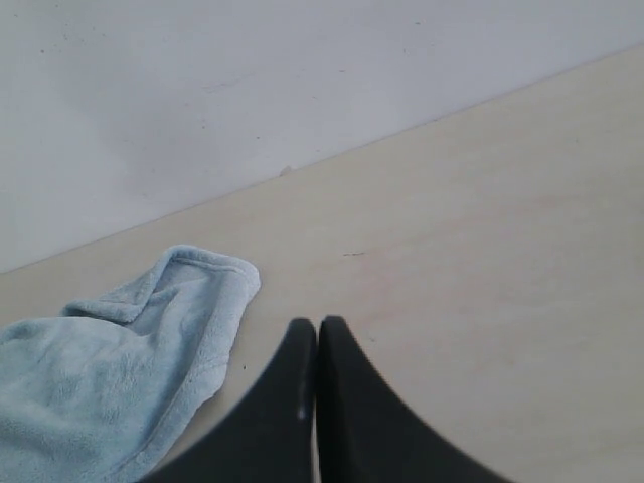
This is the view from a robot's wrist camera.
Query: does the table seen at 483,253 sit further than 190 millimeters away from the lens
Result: Yes.
